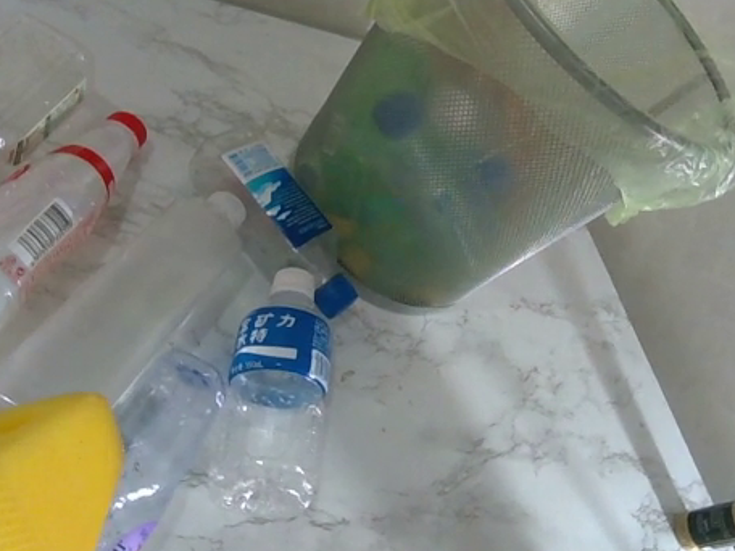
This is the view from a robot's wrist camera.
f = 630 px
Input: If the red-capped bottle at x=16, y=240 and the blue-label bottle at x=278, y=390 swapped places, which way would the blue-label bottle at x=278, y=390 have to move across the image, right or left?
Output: left
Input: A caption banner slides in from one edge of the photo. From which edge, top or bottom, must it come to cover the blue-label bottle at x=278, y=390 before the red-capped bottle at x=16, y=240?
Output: bottom
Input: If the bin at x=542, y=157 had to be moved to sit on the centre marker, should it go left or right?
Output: left
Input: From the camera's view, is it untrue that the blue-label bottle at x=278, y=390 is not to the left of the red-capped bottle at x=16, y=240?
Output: no
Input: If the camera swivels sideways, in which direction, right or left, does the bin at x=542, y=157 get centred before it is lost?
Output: right
